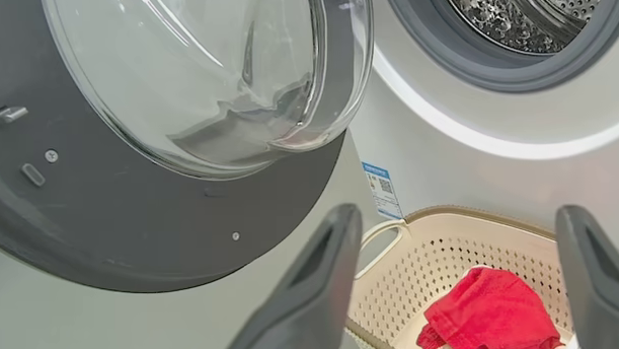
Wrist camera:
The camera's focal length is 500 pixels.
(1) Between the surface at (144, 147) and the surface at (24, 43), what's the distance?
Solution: 0.09 m
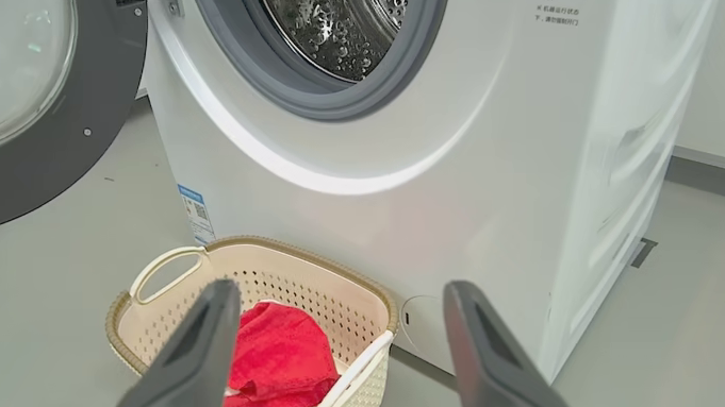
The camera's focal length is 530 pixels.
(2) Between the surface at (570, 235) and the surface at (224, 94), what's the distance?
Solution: 0.41 m
